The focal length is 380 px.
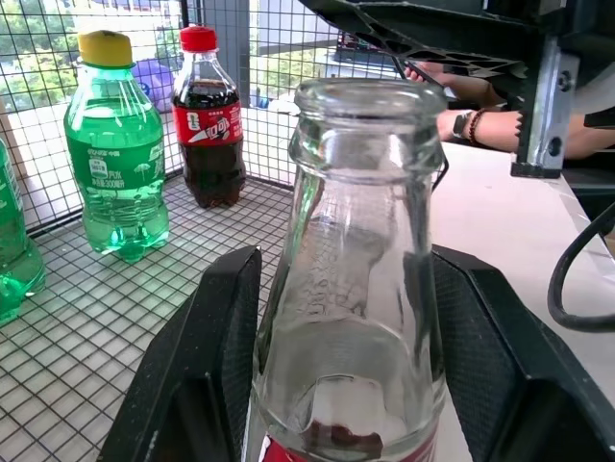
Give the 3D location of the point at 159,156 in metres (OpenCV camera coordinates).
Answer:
(-0.106, -0.053, 0.268)

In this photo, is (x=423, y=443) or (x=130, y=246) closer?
(x=423, y=443)

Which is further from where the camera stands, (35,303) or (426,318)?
(35,303)

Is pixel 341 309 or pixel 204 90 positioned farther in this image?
pixel 204 90

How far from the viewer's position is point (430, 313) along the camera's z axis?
0.254ft

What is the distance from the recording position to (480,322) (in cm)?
6.8

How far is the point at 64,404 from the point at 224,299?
180 mm

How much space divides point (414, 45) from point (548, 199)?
1.318ft

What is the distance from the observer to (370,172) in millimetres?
74

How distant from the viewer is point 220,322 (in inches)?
2.71

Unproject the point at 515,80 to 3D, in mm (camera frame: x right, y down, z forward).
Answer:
(75, -55, 136)

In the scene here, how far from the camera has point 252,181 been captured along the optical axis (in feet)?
1.376

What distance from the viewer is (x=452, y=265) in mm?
82

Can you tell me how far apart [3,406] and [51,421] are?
0.093 feet

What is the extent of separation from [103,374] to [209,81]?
23.8cm

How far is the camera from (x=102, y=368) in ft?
0.702

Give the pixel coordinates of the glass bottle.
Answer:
(360, 290)

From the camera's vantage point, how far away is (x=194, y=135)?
33.1cm
